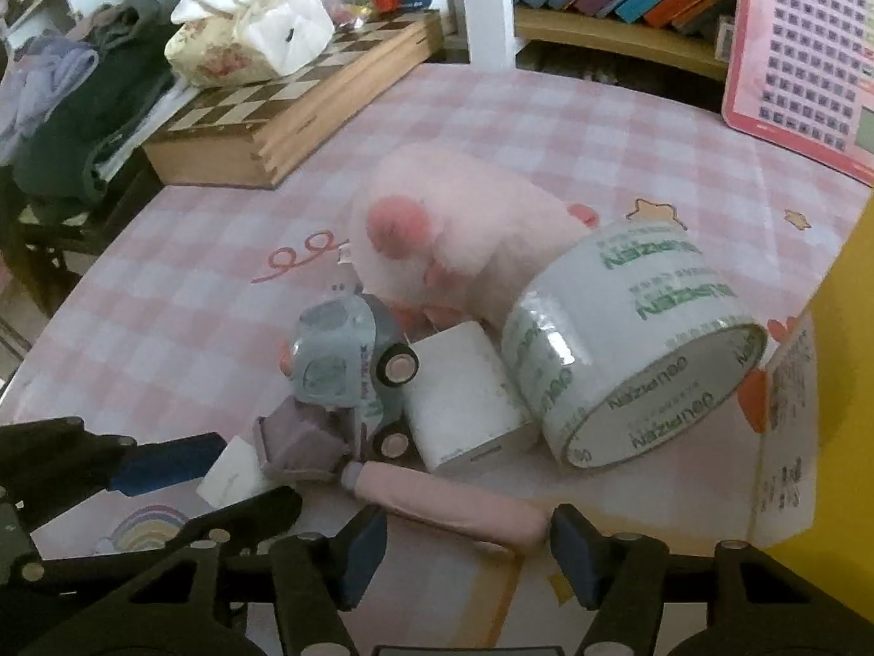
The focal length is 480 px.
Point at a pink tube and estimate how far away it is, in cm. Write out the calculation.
Position in the image: (469, 511)
Edge pixels: (438, 526), (451, 482)
Span in the image = sqrt((451 - 438)**2 + (526 - 482)**2) = 46 px
True span ~ 1.6 cm
Depth = focal length * true span / span in the image = 480 * 1.6 / 46 = 16.7 cm
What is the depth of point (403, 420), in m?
0.175
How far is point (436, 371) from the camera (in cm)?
17.9
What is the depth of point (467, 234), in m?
0.164
